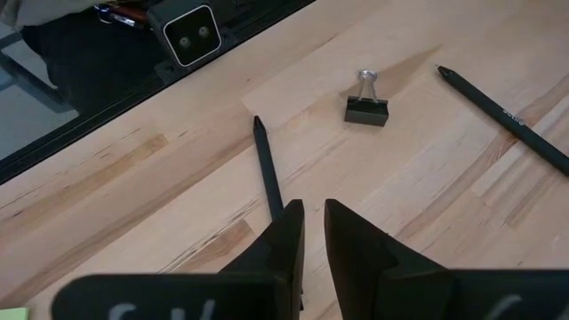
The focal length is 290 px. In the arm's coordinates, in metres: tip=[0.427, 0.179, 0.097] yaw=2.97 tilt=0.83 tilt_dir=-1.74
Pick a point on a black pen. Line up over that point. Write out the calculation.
Black pen: at (514, 124)
Where the gripper would land: (305, 251)
Error right in the image ~ 0.169 m
Error up in the image ~ 0.096 m
Image right, in the arm's axes = (cos(yaw), sin(yaw)) = (cos(2.97), sin(2.97)) = (-0.985, 0.171)
Image up, in the arm's axes = (-sin(yaw), cos(yaw)) = (-0.171, -0.985)
Move = error right * image right + error up * image up = 0.169 * (-0.985, 0.171) + 0.096 * (-0.171, -0.985) = (-0.183, -0.066) m
Goal = tip + move = (0.427, 0.179) + (-0.183, -0.066) = (0.244, 0.113) m
Distance to move = sqrt((-0.183)**2 + (-0.066)**2) = 0.195 m
Lined up before moving (within 0.02 m)? 0.195 >= 0.02, so no
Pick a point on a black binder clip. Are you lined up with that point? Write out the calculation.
Black binder clip: at (366, 110)
Where the gripper would land: (305, 251)
Error right in the image ~ 0.050 m
Error up in the image ~ 0.105 m
Image right, in the arm's axes = (cos(yaw), sin(yaw)) = (cos(2.97), sin(2.97)) = (-0.985, 0.171)
Image up, in the arm's axes = (-sin(yaw), cos(yaw)) = (-0.171, -0.985)
Move = error right * image right + error up * image up = 0.050 * (-0.985, 0.171) + 0.105 * (-0.171, -0.985) = (-0.067, -0.095) m
Goal = tip + move = (0.427, 0.179) + (-0.067, -0.095) = (0.360, 0.084) m
Distance to move = sqrt((-0.067)**2 + (-0.095)**2) = 0.116 m
Lined up (within 0.02 m)? 0.116 >= 0.02, so no
